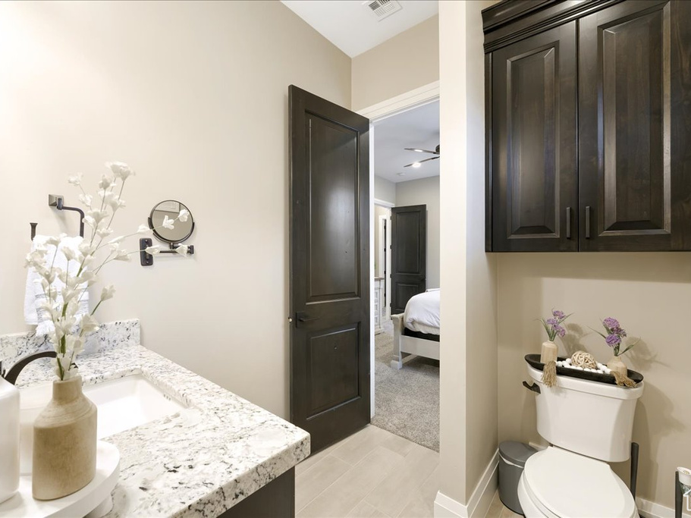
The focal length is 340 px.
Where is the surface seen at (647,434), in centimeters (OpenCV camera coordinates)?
(147, 86, 173)

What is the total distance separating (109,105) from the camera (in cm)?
142

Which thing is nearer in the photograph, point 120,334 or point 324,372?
point 120,334

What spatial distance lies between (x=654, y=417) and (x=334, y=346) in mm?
1709

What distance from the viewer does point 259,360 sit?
6.60 ft

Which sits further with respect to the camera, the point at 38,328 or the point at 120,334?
the point at 120,334

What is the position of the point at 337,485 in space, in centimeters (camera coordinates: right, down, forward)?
(-5, 131, 194)

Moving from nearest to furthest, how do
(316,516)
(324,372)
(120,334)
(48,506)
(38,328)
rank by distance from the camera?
(48,506)
(38,328)
(120,334)
(316,516)
(324,372)

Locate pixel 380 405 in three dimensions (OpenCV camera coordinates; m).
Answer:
(0.30, 1.30, 2.99)

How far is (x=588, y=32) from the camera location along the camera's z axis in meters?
1.58

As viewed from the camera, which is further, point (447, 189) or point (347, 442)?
point (347, 442)

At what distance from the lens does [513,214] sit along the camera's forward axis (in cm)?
178

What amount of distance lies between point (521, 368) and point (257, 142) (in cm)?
207

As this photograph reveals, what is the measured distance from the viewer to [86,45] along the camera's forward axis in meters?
1.36

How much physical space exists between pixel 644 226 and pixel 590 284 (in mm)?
479

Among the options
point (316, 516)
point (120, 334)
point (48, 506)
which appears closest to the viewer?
point (48, 506)

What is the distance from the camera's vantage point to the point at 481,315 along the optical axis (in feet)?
5.92

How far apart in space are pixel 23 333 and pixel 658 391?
9.10 feet

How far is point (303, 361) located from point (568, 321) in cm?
155

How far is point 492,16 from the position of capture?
178 centimetres

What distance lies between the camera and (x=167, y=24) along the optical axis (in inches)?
63.1

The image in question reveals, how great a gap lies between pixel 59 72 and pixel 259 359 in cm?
166

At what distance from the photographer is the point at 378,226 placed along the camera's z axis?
23.1ft
